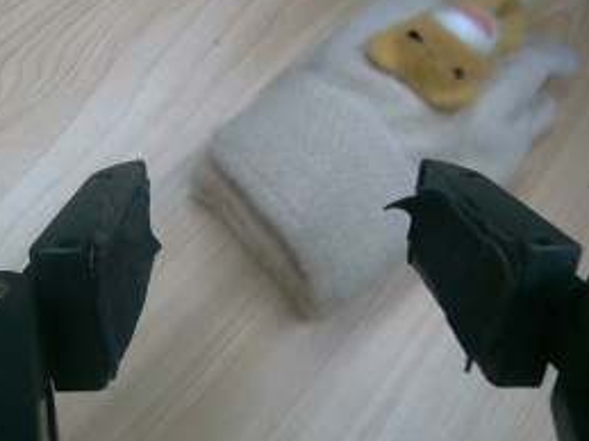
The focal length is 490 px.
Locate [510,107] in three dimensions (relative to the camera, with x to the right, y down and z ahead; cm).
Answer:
(8.2, -4.3, 19.4)

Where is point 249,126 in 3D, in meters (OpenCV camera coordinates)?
(-0.016, -0.032, 0.164)

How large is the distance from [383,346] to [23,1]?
210 mm

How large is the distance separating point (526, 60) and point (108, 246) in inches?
7.84

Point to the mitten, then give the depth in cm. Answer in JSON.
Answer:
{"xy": [360, 148], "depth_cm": 16.4}

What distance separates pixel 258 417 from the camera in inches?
6.44

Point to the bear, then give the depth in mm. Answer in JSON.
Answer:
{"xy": [451, 37], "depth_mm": 160}

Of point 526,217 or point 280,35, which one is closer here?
point 526,217

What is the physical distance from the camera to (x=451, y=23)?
16.0 centimetres

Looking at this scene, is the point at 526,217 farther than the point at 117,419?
No

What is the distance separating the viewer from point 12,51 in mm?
193

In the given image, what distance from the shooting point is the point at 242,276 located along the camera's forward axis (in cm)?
18.1

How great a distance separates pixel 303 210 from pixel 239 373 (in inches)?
2.38

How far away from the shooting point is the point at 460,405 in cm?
18.3

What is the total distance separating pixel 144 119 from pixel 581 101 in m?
0.219

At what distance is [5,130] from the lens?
17.9 centimetres

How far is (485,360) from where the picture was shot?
0.086m

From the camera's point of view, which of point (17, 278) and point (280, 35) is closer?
point (17, 278)

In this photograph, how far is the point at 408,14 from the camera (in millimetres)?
197
